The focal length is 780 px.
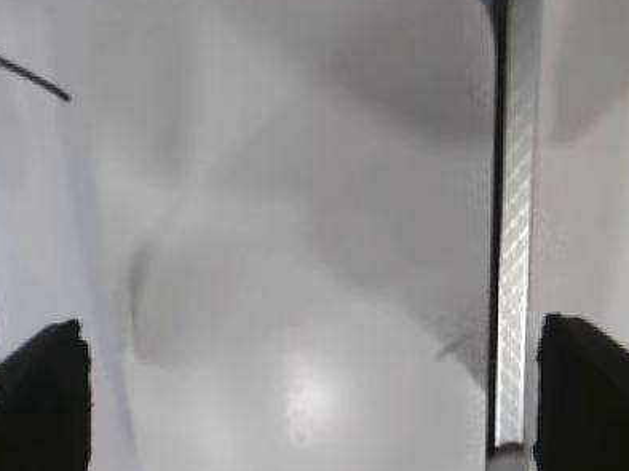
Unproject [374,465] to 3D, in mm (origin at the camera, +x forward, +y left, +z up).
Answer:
(136, -10, -39)

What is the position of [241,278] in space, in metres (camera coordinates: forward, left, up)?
(0.125, 0.012, -0.007)

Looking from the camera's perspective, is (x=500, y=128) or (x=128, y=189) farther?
(x=500, y=128)

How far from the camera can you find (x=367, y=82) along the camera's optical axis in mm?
112

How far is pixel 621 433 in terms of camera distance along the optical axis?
0.297 feet

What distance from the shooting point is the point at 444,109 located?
0.112 m

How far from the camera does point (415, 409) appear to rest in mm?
130

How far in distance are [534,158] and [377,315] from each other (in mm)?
55

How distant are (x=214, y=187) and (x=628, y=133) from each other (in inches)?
3.34

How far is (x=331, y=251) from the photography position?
0.121m

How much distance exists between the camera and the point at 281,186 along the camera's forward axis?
119 millimetres

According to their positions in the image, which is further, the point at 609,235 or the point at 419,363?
the point at 609,235

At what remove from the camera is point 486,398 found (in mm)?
128

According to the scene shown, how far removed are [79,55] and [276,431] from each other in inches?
3.06

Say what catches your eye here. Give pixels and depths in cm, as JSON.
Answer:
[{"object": "white eraser", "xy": [296, 201], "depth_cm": 11.9}]

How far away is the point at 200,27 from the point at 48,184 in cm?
6.0

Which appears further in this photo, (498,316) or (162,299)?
(498,316)

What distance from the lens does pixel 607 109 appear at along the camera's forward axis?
152 mm
